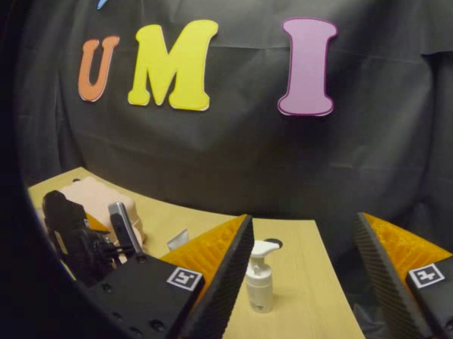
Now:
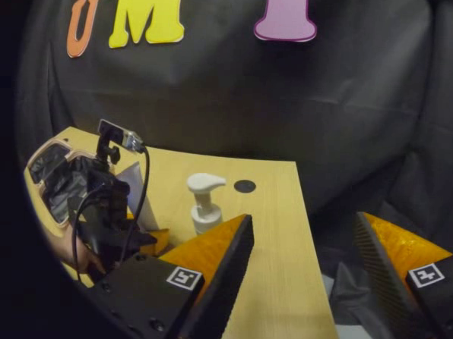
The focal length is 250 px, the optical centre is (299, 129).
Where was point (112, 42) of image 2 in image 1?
[131, 98]
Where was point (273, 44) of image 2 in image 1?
[295, 118]
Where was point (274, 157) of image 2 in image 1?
[296, 217]
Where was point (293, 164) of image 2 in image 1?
[313, 222]
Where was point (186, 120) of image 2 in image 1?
[211, 184]
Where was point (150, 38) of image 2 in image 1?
[173, 103]
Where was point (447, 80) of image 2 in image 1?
[450, 138]
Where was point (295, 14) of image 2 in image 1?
[314, 90]
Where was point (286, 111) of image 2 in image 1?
[307, 176]
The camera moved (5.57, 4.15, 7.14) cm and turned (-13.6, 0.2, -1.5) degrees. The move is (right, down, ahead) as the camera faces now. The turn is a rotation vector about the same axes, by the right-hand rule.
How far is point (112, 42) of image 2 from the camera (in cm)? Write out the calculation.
In image 1: (131, 98)
Lens distortion: too large to triangulate
Depth ≈ 60.4 cm
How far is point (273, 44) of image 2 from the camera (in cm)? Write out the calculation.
In image 1: (295, 118)
Lens distortion: too large to triangulate
Depth ≈ 65.2 cm
